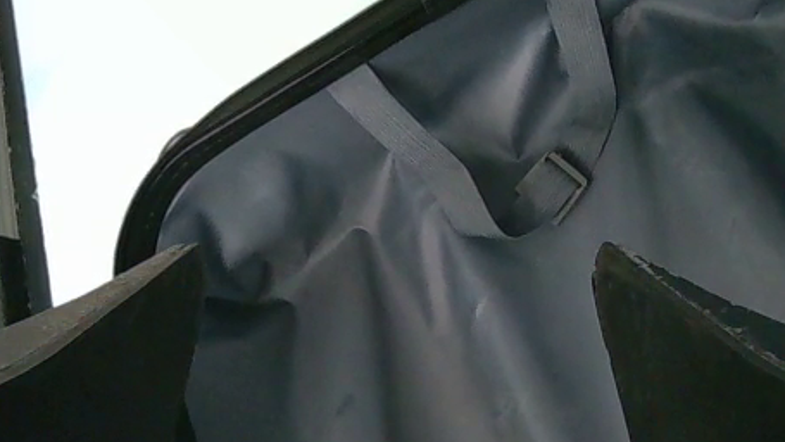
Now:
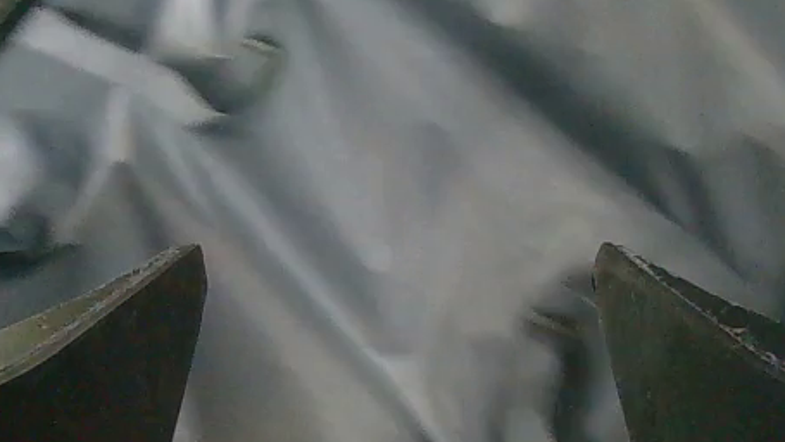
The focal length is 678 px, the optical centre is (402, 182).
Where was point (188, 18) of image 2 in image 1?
[497, 109]
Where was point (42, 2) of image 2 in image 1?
[371, 59]
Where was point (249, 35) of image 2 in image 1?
[558, 151]
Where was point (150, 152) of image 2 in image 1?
[402, 235]
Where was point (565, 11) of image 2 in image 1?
out of view
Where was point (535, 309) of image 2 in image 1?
out of view
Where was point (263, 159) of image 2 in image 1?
[534, 298]
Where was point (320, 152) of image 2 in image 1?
hidden
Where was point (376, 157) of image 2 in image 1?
hidden
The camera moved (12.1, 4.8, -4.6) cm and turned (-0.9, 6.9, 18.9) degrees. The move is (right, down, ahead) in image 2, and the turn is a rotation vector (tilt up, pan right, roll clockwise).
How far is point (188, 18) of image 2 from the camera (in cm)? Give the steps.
Same point in image 1: (497, 109)
Lens distortion: small
Corrected for the turn = (497, 109) rotated by (0.9, -6.9, -18.9) degrees = (386, 86)
Disparity in x = 386 − 188 = 198 px
Pixels from centre = 386 − 402 = -16 px
Depth = (focal length × move right − pixels from centre × move ahead) ÷ disparity = (678 × 12.1 − (-16) × (-4.6)) ÷ 198 = (8203.8 − 73.6) ÷ 198 = 8130.2 ÷ 198 = 41.1 cm
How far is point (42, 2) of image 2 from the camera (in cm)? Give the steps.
Same point in image 1: (371, 59)
Lens distortion: small
Corrected for the turn = (371, 59) rotated by (0.9, -6.9, -18.9) degrees = (249, 77)
Disparity in x = 249 − 42 = 207 px
Pixels from centre = 249 − 402 = -153 px
Depth = (focal length × move right − pixels from centre × move ahead) ÷ disparity = (678 × 12.1 − (-153) × (-4.6)) ÷ 207 = (8203.8 − 703.8) ÷ 207 = 7500 ÷ 207 = 36.2 cm
